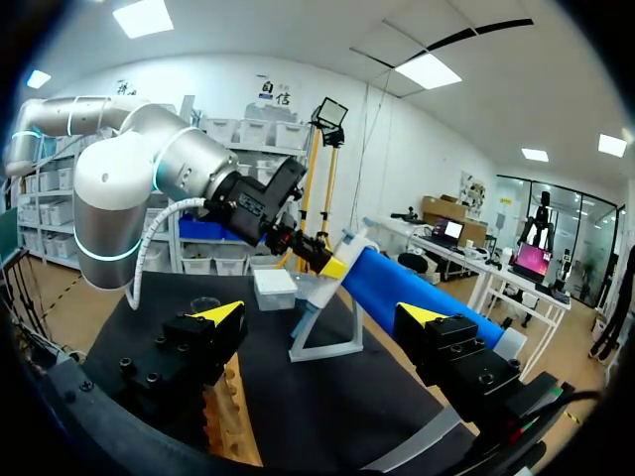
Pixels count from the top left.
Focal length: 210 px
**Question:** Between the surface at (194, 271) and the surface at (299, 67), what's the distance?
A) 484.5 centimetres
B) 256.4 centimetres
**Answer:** B

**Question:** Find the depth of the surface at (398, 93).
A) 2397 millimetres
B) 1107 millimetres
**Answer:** A

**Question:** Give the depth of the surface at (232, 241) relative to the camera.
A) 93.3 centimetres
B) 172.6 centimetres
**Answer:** B

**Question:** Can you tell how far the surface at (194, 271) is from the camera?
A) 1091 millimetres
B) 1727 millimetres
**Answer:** B

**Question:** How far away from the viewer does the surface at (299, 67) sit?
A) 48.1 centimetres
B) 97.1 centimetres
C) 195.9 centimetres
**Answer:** C

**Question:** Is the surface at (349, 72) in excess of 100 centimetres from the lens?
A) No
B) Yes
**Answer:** B

